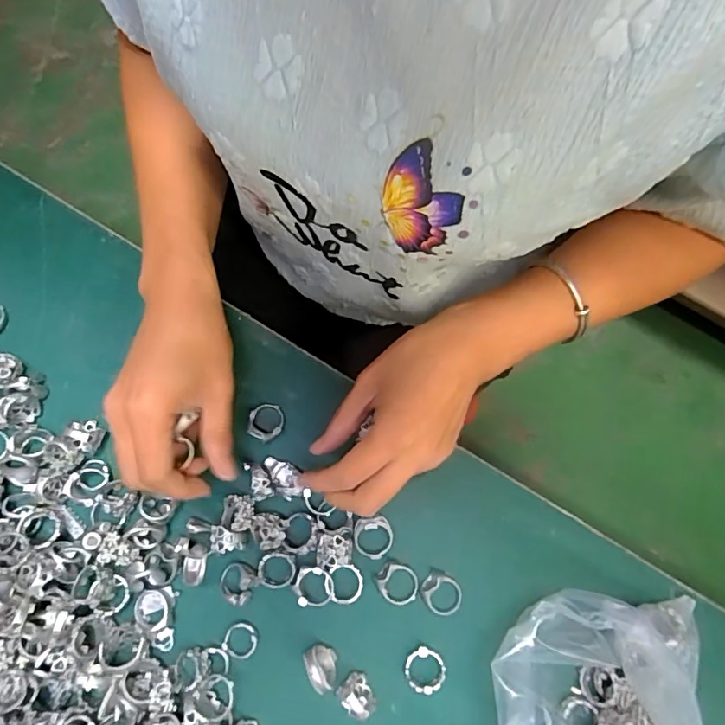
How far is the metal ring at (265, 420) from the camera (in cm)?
33.5
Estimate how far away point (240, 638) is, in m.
0.302
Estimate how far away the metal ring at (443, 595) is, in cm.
30.9
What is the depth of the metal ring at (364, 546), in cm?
31.3
